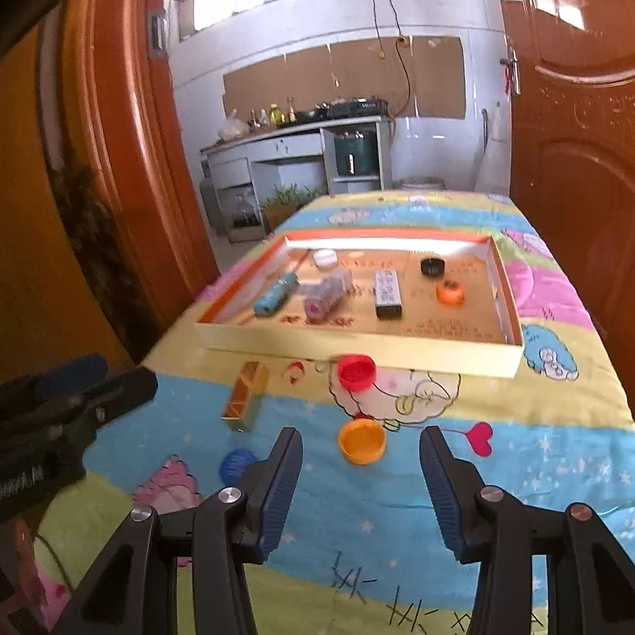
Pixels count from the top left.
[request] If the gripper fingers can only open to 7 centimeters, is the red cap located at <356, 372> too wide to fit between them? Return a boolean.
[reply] False
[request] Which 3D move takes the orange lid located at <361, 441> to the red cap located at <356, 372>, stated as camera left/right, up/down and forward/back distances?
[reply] Left by 0.4 centimeters, up by 4.3 centimeters, forward by 4.8 centimeters.
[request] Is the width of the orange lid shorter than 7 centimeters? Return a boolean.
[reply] True
